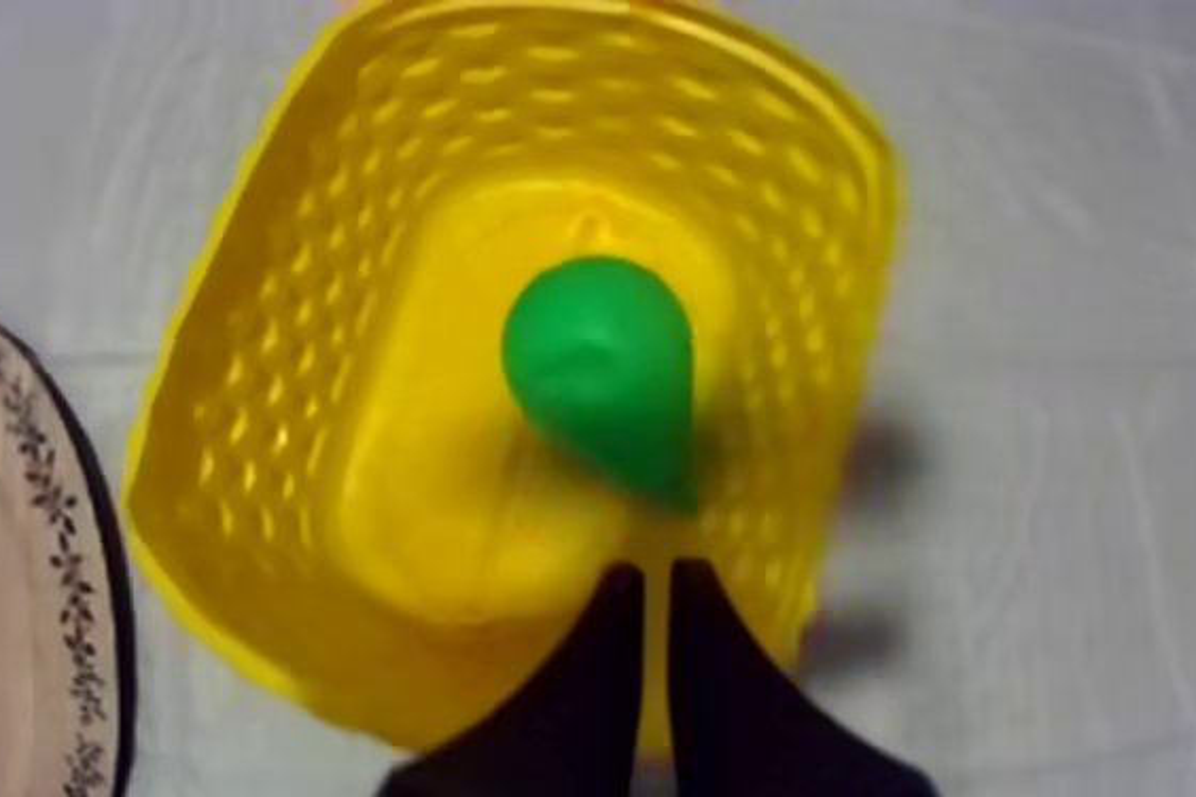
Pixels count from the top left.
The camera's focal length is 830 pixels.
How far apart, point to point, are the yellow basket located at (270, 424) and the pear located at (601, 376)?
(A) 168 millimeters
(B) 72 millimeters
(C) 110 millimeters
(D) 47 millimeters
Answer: C
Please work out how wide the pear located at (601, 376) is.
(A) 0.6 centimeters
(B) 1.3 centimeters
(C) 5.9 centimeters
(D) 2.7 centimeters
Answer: C
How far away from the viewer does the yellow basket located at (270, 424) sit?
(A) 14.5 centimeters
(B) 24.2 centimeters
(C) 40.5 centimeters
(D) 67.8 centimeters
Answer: B
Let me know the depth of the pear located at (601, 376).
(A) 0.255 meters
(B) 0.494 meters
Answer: A
